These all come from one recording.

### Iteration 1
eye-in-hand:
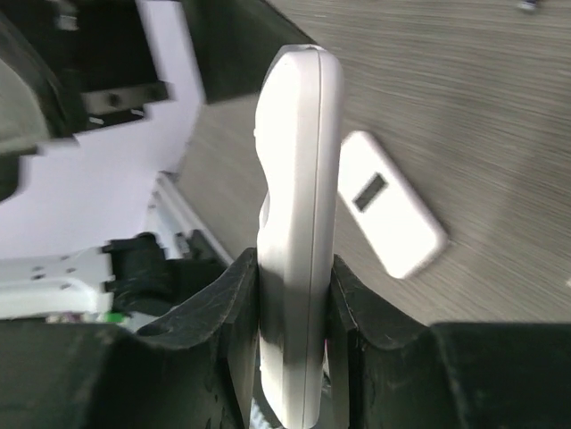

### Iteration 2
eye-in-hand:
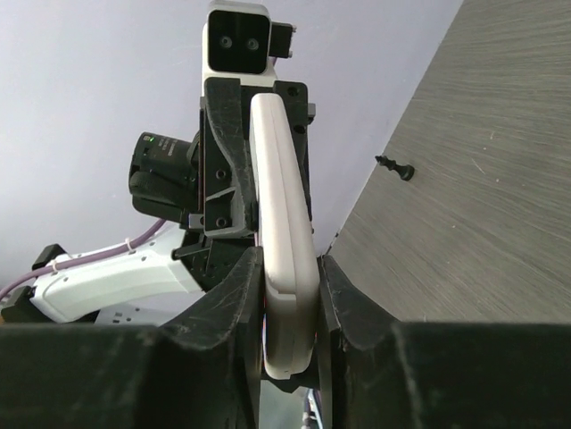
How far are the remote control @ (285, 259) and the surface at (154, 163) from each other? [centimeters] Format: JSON {"estimate_cm": 23.2}
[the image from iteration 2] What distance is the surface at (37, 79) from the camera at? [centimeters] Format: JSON {"estimate_cm": 65.7}
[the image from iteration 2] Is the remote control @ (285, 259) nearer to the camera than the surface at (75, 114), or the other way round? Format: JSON {"estimate": "remote control @ (285, 259)"}
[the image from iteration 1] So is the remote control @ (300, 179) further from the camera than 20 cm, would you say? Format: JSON {"estimate": false}
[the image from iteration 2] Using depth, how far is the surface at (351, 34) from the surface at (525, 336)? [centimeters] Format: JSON {"estimate_cm": 76.6}
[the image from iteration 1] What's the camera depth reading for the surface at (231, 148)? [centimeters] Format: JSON {"estimate_cm": 55.2}
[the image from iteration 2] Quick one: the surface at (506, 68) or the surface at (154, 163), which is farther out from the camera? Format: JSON {"estimate": "surface at (506, 68)"}
